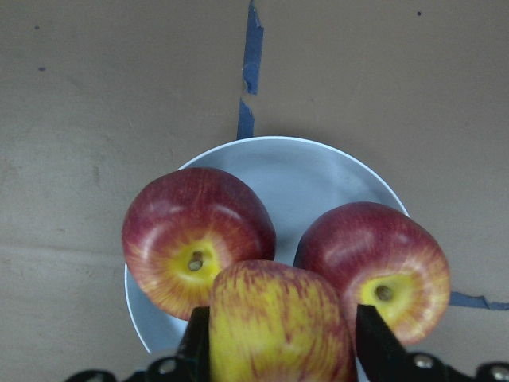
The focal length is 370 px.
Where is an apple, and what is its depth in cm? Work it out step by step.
Position in the image: (195, 222)
Opposite edges: (133, 276), (253, 191)
Size in the image = sqrt((253 - 133)**2 + (276 - 191)**2) = 147 px
Real size ~ 7.1 cm
Distance from the camera = focal length * real size / size in the image = 370 * 7.1 / 147 = 17.9 cm
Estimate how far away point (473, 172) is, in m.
0.230
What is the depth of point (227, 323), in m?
0.131
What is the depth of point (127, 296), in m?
0.228
